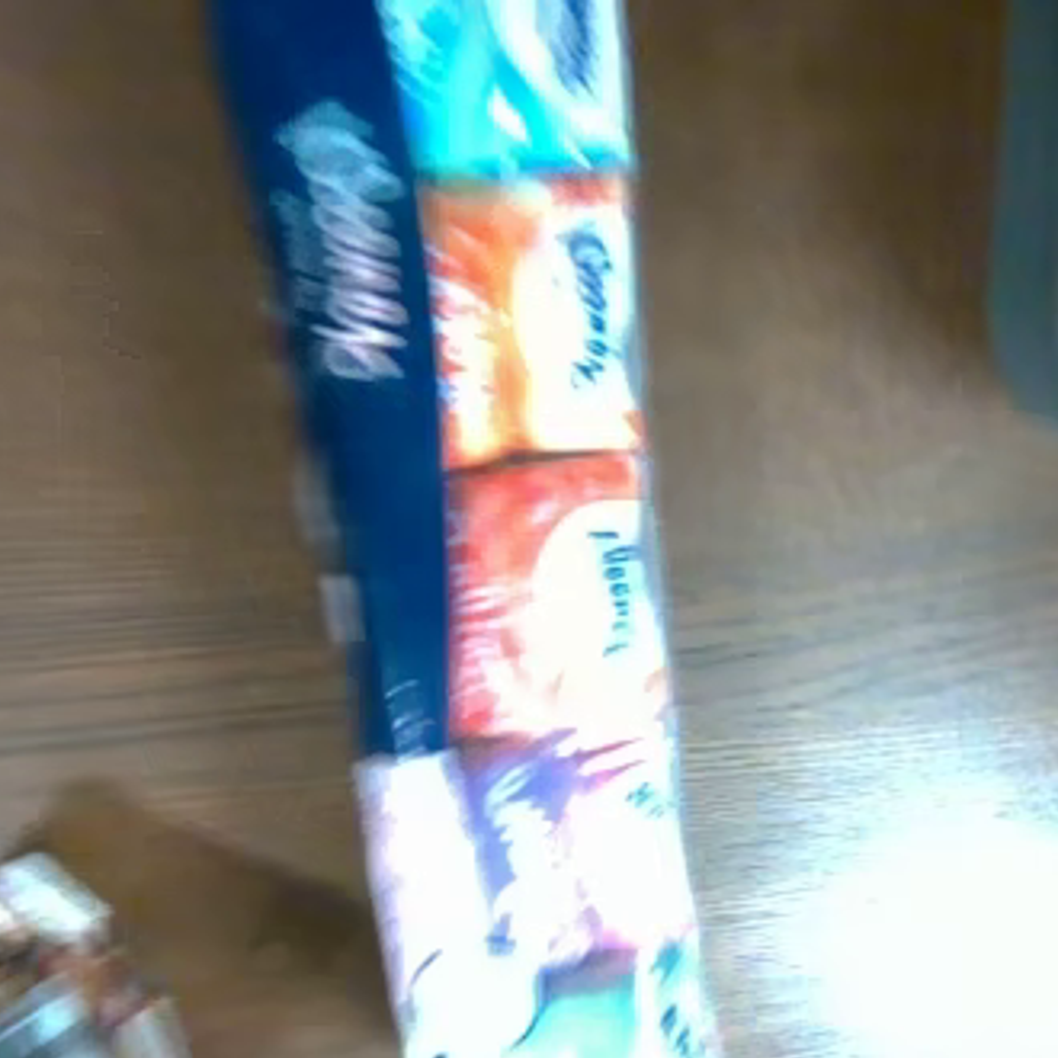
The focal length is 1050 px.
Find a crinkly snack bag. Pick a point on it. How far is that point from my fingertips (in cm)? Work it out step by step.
Where the fingertips would meet: at (544, 948), depth ≈ 9.5 cm
Crinkly snack bag: at (533, 245), depth ≈ 19.8 cm
Ahead = object depth − fingertip depth = 19.8 − 9.5 = 10.3 cm
Right of the fingertips ≈ -0.3 cm
Down from the fingertips ≈ -9.7 cm
Distance = √(ahead² + right² + down²) = √(10.3² + (-0.3)² + (-9.7)²) = 14.2 cm
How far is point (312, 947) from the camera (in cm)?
27.6
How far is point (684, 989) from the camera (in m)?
0.233
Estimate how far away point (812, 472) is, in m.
0.278
